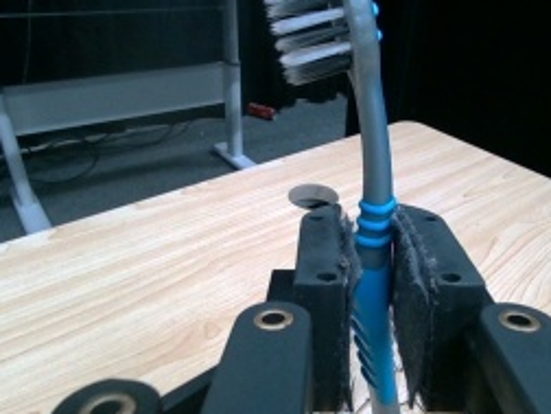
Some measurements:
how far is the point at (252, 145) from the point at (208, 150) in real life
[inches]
Estimated: 8.3 inches.

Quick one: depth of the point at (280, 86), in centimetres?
Roughly 251.1 centimetres.

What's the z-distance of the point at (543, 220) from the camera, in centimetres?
Somewhere near 44.1 centimetres.

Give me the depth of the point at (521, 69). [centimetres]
It's roughly 106.8 centimetres from the lens.

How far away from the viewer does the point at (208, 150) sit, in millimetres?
Around 2066 millimetres.

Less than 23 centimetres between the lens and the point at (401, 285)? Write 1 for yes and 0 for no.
1

